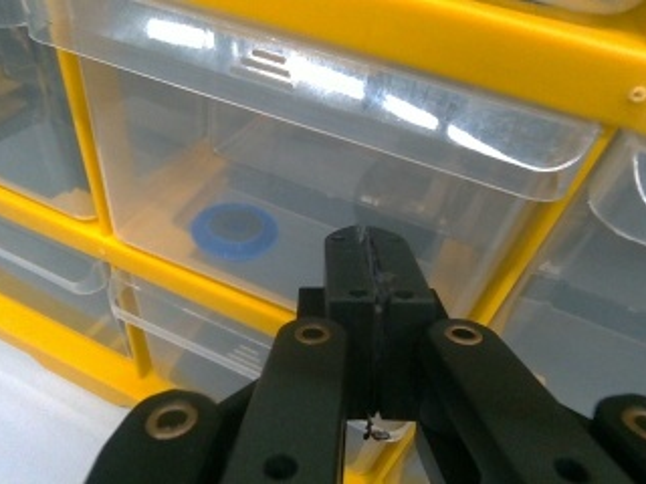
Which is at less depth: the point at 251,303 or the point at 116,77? The point at 116,77
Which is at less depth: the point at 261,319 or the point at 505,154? The point at 505,154
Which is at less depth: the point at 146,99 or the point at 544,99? The point at 544,99
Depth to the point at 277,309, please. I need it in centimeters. 13.4 centimeters
